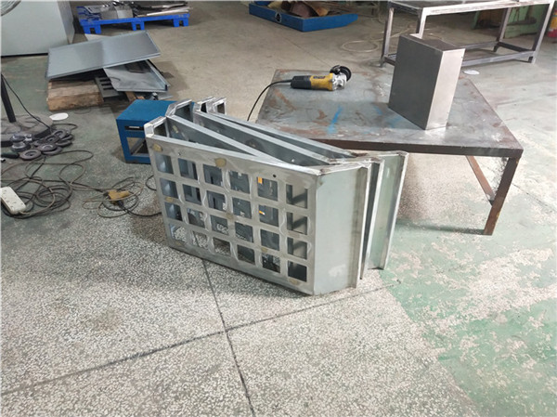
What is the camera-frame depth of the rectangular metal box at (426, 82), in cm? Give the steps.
Edge pixels: (438, 39), (419, 128)
Real size across the view ≈ 41.6 cm
Apparent size = √((438 - 419)² + (128 - 39)²) = 91 px
Focal length ≈ 480 px
Distance = focal length · real size / apparent size = 480 · 41.6 / 91 = 219.4 cm
